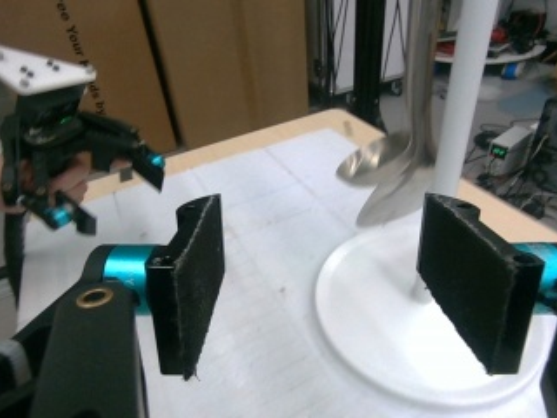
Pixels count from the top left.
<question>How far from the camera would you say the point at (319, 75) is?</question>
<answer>approx. 7.5 feet</answer>
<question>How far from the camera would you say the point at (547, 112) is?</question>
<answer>approx. 4.7 feet</answer>
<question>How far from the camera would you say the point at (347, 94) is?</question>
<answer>approx. 7.6 feet</answer>
